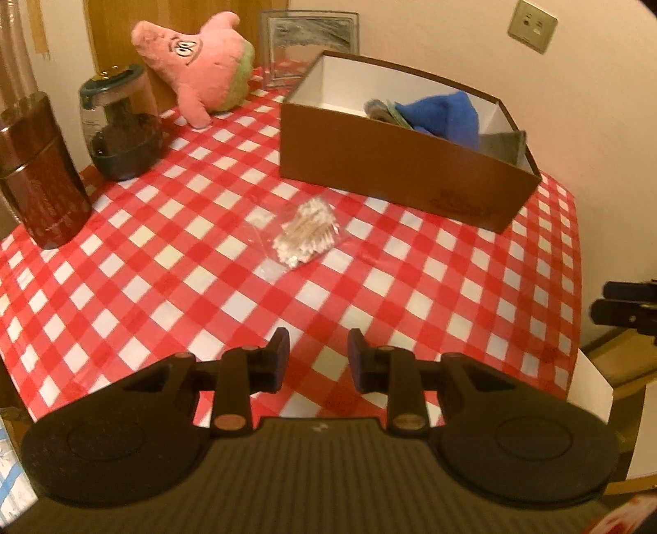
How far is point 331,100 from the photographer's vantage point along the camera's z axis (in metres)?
0.536

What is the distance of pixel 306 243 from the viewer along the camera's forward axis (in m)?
0.342

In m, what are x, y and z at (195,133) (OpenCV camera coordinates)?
(-0.213, -0.218, 0.462)

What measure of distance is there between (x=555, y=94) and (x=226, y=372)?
0.700 meters

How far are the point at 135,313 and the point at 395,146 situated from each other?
1.133ft

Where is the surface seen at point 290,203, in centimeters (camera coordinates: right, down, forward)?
(-3.9, -7.4, 38.8)

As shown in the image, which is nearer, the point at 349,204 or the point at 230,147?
the point at 349,204

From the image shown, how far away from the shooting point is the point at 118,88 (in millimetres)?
287

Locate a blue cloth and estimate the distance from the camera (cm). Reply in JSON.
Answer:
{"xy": [447, 113], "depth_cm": 36.5}

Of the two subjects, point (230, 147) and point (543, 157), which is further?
point (543, 157)

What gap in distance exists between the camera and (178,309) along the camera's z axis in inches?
11.56

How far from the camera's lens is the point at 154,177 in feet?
1.305

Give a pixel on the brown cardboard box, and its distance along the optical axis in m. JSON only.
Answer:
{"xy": [402, 185], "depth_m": 0.378}

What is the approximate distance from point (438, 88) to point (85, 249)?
61.6cm

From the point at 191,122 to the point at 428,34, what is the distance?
1.663 ft

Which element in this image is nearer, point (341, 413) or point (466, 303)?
point (341, 413)

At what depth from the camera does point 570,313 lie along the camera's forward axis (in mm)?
332

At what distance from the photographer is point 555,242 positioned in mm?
409

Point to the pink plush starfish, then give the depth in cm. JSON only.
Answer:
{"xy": [205, 61], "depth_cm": 39.4}

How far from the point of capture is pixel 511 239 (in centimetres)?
39.6

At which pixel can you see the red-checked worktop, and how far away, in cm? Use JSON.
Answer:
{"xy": [410, 287], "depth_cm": 33.8}
